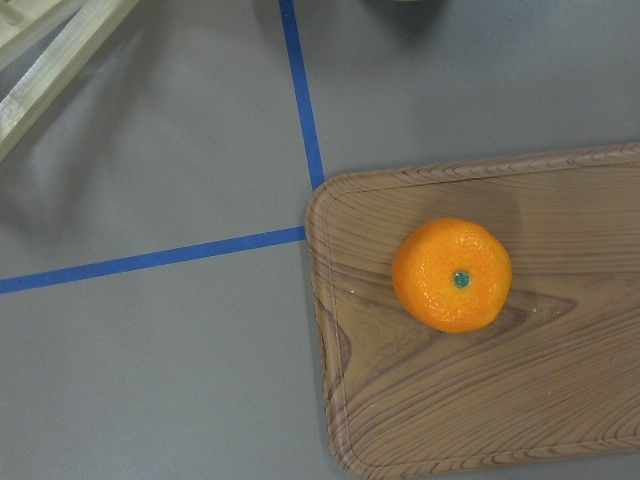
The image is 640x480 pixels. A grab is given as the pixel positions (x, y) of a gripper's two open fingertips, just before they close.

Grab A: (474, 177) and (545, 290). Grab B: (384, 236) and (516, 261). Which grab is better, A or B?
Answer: B

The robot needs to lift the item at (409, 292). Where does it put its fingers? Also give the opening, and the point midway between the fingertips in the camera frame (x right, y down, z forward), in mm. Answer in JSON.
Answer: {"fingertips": [[435, 342], [453, 204]], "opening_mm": 90, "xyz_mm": [80, 20, 301]}

